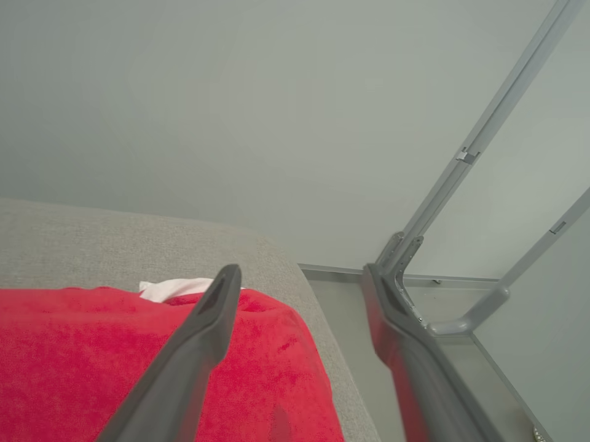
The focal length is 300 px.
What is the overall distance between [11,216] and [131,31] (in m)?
0.340

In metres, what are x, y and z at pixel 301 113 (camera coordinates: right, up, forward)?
(0.012, 0.206, 0.602)

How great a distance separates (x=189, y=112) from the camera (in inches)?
21.50

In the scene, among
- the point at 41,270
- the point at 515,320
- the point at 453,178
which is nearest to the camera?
the point at 41,270

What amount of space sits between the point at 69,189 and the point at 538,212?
122.9cm

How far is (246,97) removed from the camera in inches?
22.00

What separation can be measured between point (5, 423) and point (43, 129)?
55.2 cm

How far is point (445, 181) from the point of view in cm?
78.2

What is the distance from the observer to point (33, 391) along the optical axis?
0.339 ft

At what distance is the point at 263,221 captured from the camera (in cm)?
71.9

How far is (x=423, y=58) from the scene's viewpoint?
1.974ft

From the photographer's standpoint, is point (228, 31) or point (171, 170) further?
point (171, 170)

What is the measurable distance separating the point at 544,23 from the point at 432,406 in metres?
0.864

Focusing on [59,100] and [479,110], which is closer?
[59,100]

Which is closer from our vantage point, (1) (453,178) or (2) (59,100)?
(2) (59,100)

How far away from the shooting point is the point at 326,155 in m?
0.665

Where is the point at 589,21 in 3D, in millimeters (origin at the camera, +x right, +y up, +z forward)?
(605, 413, 613)

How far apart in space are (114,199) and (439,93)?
698mm

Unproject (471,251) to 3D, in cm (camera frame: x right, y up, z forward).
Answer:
(56.3, -9.8, 95.5)

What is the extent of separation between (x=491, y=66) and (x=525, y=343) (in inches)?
23.53

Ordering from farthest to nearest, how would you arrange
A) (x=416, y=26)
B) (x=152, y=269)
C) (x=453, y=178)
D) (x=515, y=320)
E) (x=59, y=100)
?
(x=453, y=178) > (x=515, y=320) > (x=416, y=26) > (x=59, y=100) > (x=152, y=269)

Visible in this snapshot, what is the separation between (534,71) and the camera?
65.5 centimetres

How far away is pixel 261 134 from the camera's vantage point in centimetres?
60.3
